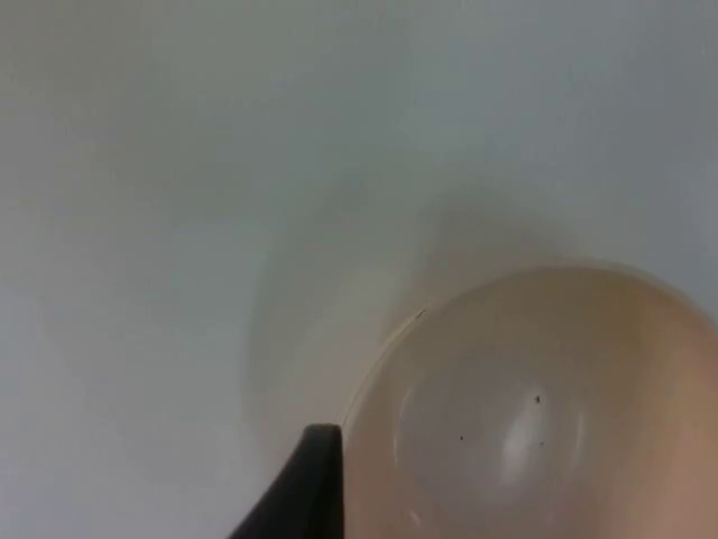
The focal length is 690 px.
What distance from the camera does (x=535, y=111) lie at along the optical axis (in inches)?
10.66

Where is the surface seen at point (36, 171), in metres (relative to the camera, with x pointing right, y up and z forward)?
(-0.109, 0.037, 0.232)

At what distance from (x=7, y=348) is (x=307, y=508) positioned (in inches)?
7.08

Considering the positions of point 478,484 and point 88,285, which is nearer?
point 88,285

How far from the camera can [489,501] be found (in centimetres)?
28.0

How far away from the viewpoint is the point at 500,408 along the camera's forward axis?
0.913ft

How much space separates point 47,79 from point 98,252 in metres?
0.059

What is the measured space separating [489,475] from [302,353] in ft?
0.304

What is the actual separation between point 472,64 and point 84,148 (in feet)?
0.472

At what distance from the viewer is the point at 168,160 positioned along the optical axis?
0.792 feet

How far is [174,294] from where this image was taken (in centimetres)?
24.6

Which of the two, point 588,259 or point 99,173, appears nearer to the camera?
point 99,173

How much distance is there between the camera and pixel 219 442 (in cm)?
25.4

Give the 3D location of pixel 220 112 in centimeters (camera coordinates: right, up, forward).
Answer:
(-5.0, 6.0, 24.4)

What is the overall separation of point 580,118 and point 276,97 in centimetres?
12.1

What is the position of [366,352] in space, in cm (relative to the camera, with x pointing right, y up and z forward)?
(0.1, -2.7, 26.4)

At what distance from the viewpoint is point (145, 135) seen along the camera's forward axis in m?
0.239

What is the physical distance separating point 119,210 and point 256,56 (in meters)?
0.072

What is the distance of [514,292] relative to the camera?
27.2cm

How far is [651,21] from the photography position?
27.8cm
